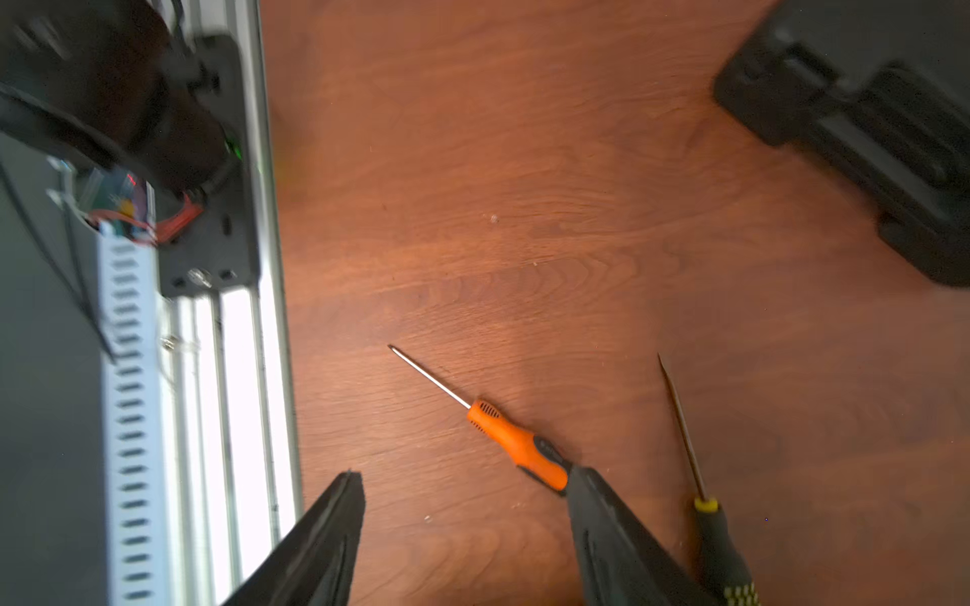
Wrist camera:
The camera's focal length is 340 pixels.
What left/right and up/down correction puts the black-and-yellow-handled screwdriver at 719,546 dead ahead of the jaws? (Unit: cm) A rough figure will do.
16 right; 15 down
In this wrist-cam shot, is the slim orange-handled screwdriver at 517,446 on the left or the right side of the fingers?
right
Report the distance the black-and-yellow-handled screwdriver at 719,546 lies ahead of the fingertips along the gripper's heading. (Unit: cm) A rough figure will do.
7
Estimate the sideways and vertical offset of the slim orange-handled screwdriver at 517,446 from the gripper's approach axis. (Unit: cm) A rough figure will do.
3 right; 9 down
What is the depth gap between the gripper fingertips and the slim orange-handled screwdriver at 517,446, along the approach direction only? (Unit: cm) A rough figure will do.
10
